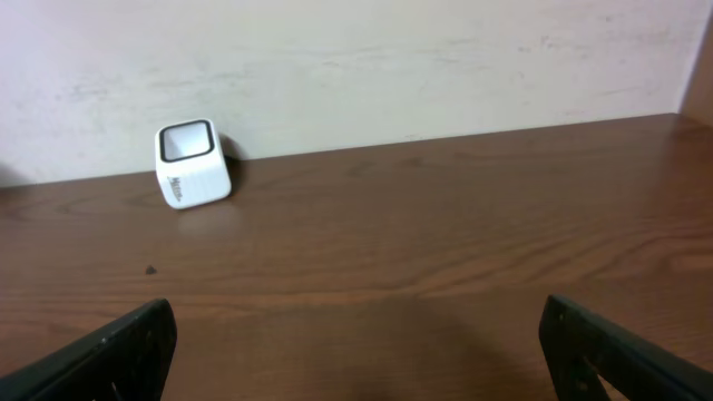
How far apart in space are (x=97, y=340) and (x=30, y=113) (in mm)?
701

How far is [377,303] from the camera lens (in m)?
0.32

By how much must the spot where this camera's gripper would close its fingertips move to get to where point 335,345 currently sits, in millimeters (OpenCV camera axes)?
(-14, 83, 194)

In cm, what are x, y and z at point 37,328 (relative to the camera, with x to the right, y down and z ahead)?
(-30.6, 12.5, 34.7)

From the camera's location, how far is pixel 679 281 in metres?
0.30

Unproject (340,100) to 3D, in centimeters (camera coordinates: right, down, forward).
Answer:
(-2.0, -15.5, 57.2)

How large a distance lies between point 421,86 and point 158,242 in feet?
1.42

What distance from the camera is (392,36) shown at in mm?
524

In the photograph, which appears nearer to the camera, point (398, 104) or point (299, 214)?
point (299, 214)

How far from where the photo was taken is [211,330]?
317 millimetres

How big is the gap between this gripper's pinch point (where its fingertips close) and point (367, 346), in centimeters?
20.6

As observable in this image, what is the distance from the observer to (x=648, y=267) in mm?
314

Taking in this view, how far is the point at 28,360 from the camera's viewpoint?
0.31 metres

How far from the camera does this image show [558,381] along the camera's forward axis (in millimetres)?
87

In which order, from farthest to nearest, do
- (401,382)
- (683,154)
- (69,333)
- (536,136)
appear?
(536,136) > (683,154) > (69,333) > (401,382)

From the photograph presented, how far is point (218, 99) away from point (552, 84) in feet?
1.72

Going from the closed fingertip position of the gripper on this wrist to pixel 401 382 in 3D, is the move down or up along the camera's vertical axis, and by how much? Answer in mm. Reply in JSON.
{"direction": "down", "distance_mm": 95}

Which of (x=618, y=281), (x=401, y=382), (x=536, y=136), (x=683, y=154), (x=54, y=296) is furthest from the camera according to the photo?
(x=536, y=136)

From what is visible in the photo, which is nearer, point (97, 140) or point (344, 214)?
point (344, 214)

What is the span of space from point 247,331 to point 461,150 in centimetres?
40.7

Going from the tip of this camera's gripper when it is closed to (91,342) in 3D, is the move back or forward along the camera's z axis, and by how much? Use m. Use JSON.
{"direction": "back", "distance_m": 0.024}

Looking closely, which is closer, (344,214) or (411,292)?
(411,292)

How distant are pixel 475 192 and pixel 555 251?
13.0 cm

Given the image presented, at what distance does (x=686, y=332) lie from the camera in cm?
25.8

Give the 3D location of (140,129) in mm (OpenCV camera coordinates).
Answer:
(-348, -114, 589)

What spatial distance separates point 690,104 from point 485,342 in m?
0.59

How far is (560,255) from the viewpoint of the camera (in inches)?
13.36
